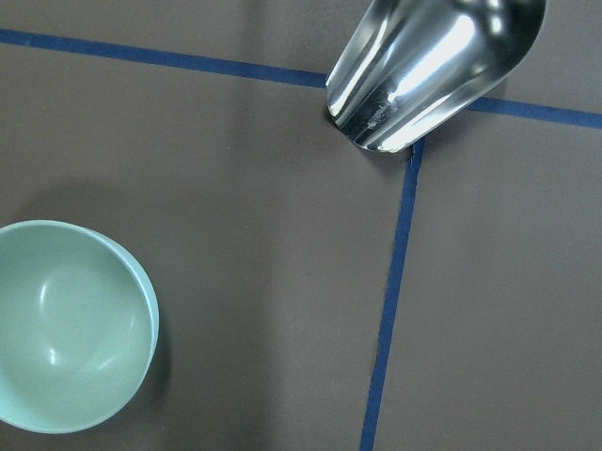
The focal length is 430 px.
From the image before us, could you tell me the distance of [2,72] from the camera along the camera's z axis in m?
0.32

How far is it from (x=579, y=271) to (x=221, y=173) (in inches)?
10.68

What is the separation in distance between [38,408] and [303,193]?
23.8 centimetres

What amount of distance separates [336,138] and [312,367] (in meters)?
0.17

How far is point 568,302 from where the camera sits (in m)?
0.32

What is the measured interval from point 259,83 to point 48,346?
0.818 ft

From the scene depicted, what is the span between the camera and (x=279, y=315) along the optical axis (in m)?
0.33

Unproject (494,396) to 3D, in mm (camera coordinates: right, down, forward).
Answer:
(144, 130, 326)

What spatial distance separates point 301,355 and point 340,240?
9.2 cm

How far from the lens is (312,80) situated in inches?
12.25

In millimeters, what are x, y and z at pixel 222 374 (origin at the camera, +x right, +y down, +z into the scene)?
(-60, 114, 330)

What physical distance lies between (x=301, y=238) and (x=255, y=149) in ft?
0.24

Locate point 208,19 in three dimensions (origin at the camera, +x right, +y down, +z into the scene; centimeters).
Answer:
(-6.7, -14.6, 30.9)

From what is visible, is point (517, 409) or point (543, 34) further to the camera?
point (517, 409)

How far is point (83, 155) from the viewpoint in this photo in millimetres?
319

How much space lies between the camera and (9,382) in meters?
0.30

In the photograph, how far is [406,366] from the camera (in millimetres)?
326

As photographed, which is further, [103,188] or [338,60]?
[103,188]

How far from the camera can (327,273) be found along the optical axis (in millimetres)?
322

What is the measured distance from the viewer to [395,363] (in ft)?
1.07

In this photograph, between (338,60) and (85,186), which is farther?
(85,186)
